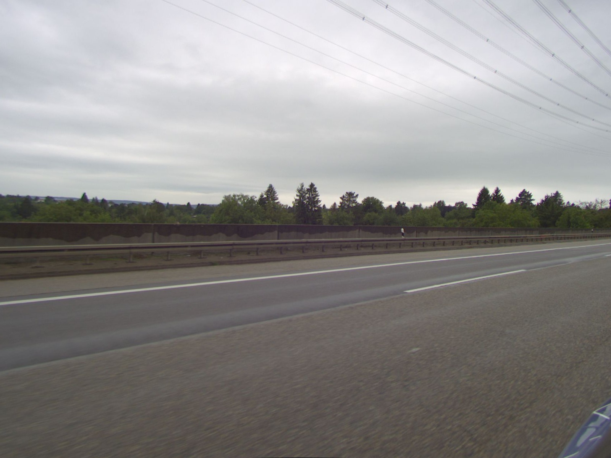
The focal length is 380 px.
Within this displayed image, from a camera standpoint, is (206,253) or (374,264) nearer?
(374,264)

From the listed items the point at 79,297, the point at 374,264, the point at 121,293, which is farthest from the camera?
the point at 374,264

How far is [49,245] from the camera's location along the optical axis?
444 inches

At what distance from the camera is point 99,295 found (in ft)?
25.1

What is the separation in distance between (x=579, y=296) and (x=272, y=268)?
26.9ft

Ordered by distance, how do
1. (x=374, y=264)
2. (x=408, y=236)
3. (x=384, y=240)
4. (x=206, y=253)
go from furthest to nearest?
(x=408, y=236) → (x=384, y=240) → (x=206, y=253) → (x=374, y=264)

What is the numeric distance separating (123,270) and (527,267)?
13.6m

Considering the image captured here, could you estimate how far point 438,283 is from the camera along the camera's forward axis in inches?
379

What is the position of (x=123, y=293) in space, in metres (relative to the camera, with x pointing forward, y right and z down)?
(7.91, -3.80, 1.30)

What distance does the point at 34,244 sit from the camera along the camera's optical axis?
12021mm

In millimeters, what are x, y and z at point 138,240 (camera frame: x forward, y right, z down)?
(14100, -6264, 408)

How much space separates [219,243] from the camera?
15054 millimetres

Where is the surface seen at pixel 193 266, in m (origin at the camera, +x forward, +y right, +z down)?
(12.81, -3.78, 1.23)

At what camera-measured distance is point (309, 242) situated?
18.1 meters

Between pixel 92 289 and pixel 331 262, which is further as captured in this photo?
pixel 331 262

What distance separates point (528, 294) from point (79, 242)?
13381 mm

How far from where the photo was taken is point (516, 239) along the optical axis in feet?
123

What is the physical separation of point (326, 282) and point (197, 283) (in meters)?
3.21

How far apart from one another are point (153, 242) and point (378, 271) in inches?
308

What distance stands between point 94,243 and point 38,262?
5.56ft

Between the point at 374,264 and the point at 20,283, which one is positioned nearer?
the point at 20,283

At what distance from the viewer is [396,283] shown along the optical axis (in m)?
9.68

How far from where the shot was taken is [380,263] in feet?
47.1
